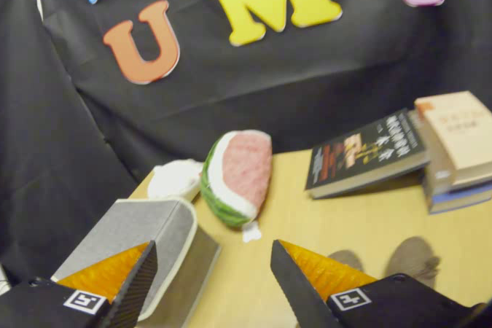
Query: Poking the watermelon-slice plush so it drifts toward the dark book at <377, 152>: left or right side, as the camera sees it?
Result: Left
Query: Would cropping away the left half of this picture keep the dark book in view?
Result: Yes
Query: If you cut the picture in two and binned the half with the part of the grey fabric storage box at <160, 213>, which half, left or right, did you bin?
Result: Left
